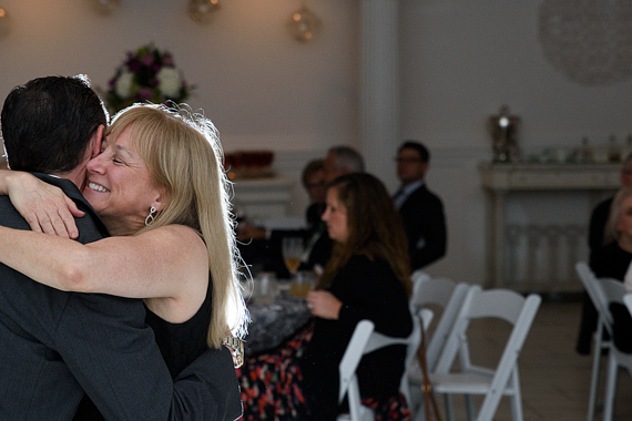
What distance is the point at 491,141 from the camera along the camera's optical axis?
30.5 feet

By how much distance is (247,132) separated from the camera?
9.23 m

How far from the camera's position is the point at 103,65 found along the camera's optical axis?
29.8 ft

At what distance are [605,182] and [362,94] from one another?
2161 millimetres

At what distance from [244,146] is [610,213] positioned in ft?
14.2

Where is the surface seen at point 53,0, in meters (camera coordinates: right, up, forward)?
(-2.21, 1.77, 8.99)

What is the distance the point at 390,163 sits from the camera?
8.48 metres

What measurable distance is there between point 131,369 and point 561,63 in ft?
27.0

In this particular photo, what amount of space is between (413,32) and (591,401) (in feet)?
15.4

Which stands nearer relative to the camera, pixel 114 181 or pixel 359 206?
pixel 114 181

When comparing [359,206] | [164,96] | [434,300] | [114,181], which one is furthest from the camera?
[164,96]

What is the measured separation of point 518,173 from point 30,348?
7.48 metres

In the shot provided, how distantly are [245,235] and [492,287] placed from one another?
380 cm

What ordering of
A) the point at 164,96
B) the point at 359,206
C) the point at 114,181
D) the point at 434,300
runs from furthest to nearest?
1. the point at 164,96
2. the point at 434,300
3. the point at 359,206
4. the point at 114,181

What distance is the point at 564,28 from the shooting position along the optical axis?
9285mm

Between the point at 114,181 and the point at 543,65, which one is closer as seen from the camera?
the point at 114,181

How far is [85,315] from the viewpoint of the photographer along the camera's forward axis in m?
1.65

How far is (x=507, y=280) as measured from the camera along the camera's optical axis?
9.16 metres

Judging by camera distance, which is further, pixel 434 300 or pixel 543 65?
pixel 543 65

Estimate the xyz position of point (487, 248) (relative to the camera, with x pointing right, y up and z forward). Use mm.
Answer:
(1512, -337, 9292)

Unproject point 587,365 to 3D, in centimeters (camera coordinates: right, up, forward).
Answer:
(173, -98, 668)

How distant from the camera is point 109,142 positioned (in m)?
1.93

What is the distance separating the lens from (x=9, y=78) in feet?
29.6
